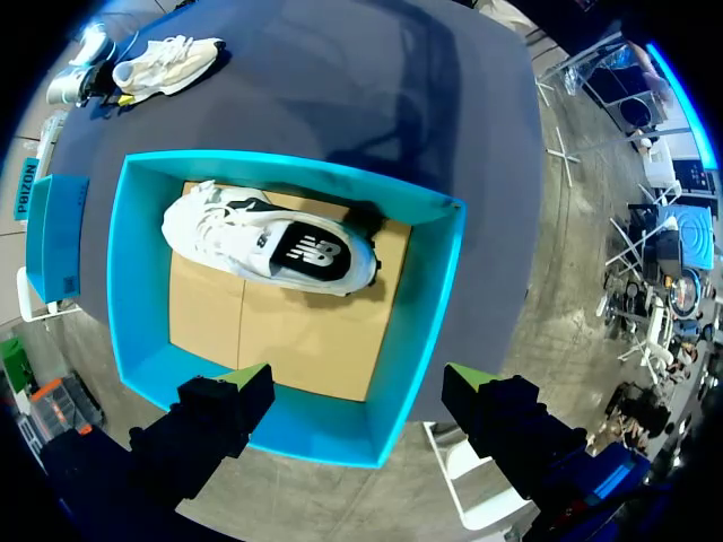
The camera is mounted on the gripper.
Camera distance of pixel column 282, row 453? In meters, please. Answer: approx. 0.203 meters
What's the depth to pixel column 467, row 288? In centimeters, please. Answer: approx. 33.7 centimeters
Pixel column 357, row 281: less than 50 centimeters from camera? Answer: yes
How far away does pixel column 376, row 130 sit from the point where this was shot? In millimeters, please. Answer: approx. 297 millimeters
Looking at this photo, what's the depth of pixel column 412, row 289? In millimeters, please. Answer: approx. 263 millimeters
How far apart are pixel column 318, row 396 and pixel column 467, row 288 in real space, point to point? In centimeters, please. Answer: approx. 28.3 centimeters
